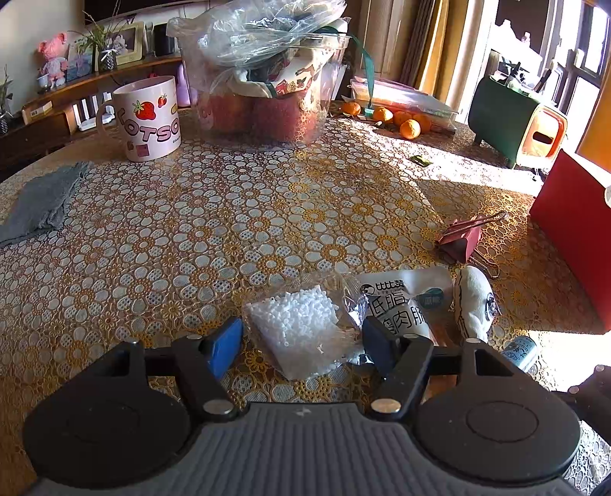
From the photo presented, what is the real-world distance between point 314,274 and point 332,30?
30.6 cm

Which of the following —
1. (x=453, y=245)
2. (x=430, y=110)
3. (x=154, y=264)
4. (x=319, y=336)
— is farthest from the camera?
(x=430, y=110)

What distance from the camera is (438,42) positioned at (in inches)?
43.26

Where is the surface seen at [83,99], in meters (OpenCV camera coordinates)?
(-1.293, -0.922, 1.127)

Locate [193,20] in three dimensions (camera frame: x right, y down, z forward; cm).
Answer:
(-12.1, -26.2, 22.0)

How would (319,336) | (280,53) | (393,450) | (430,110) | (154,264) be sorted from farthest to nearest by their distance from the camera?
1. (430,110)
2. (280,53)
3. (154,264)
4. (319,336)
5. (393,450)

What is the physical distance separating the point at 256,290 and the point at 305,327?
5.7cm

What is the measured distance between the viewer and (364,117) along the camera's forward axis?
44.9 centimetres

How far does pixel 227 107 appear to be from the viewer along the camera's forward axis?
297mm

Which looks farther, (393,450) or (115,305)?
(115,305)

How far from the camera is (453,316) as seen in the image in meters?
0.163

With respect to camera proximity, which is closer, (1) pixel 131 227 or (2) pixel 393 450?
(2) pixel 393 450

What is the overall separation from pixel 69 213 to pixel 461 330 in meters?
0.362

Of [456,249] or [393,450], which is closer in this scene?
[393,450]

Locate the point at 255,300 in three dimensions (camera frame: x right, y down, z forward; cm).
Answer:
(-3.0, 2.9, 18.1)

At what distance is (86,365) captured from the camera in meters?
0.131

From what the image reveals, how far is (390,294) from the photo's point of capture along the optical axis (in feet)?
0.570

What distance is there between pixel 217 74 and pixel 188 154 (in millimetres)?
104

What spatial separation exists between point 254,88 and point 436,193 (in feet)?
0.778

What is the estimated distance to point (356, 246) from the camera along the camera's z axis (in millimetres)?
223

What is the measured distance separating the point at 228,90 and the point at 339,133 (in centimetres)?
17.3

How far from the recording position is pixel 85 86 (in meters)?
1.054

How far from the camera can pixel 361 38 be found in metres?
1.295
